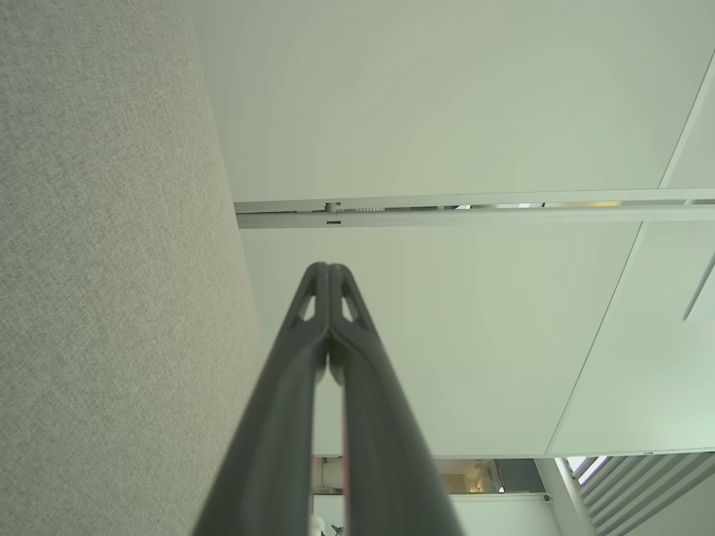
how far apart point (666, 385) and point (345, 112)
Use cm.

About 127.7 cm.

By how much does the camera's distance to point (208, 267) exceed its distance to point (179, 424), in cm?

About 6.1 cm.

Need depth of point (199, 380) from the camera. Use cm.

About 33.5 cm.

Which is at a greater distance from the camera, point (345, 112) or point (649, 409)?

Point (649, 409).

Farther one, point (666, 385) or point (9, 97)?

Point (666, 385).

